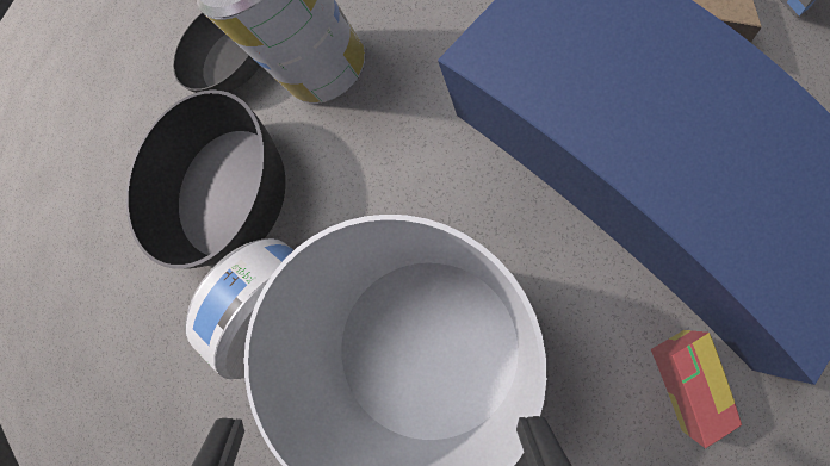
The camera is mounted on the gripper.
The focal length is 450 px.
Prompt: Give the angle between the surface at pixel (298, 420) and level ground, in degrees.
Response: 87°

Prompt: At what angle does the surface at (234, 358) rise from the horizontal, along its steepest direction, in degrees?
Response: 90°

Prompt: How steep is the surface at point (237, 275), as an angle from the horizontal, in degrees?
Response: 30°

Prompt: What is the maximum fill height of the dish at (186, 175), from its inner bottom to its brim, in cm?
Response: 4.7cm

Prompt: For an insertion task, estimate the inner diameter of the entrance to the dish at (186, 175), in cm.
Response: 12.1cm

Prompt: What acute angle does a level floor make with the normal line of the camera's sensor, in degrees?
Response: 74°

